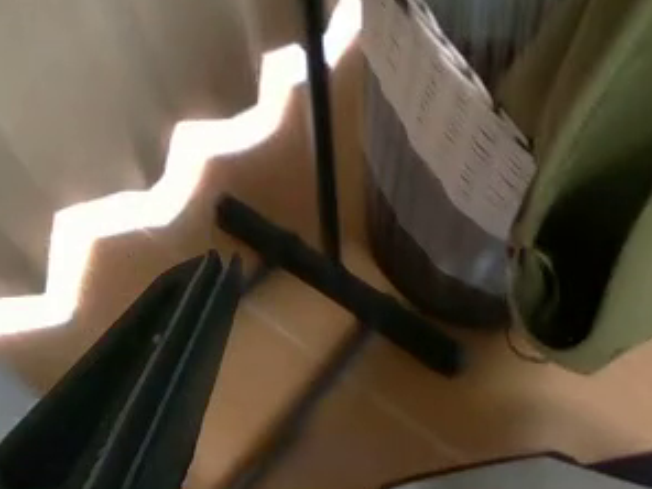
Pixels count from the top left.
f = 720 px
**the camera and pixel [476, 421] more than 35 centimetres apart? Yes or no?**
yes

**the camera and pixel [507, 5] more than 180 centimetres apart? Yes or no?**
no

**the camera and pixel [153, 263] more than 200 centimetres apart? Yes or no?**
no

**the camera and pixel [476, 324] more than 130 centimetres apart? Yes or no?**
no

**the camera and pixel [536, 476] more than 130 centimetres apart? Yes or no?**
no

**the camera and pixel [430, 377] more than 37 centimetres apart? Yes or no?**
yes

